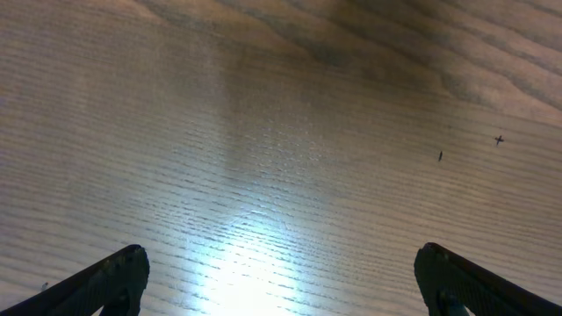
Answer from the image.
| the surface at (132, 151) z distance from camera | 17.0 cm |
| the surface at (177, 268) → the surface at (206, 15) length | 15.5 cm |
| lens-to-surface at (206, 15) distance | 15.9 cm |
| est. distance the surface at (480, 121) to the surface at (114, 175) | 22.7 cm |
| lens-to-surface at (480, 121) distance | 17.5 cm |
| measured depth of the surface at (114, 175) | 17.2 cm |
